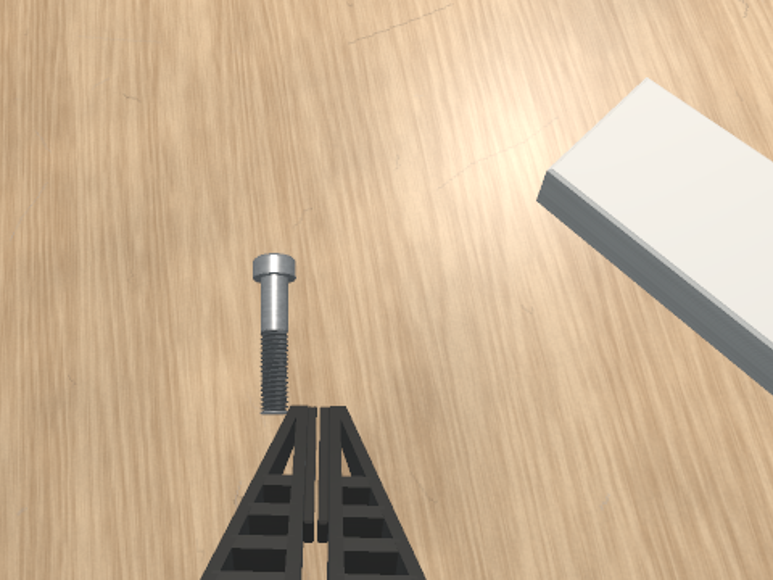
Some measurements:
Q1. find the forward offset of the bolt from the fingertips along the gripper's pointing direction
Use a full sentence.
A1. Along the gripper's pointing direction, the bolt lies ahead of the fingertips by 1.9 cm.

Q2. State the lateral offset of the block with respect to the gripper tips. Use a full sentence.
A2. To line the gripper up with the block, it needs to move 8.9 cm right.

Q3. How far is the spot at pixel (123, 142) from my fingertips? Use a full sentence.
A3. The gap between the jaw tips and the spot at pixel (123, 142) is about 11.7 cm.

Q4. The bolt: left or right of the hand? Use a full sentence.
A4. Aligning the TCP with the bolt requires a shift to the left.

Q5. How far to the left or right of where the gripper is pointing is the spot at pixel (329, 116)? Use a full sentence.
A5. The left/right gap between the gripper fingers and the spot at pixel (329, 116) measures 0.2 cm right.

